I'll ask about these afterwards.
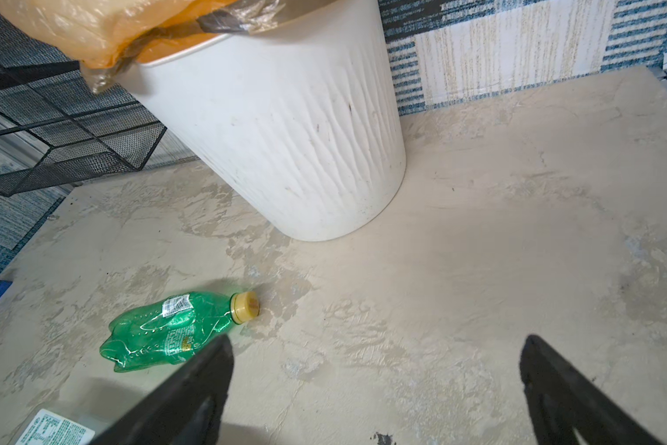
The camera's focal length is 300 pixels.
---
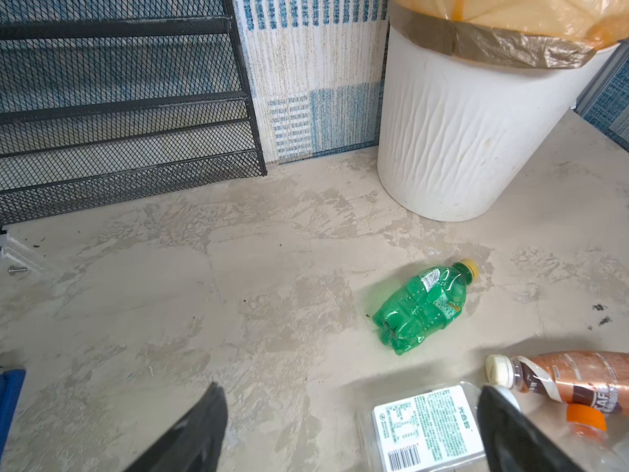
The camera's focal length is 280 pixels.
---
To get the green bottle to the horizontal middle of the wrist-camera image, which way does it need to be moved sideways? left
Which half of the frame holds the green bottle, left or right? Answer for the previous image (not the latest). left
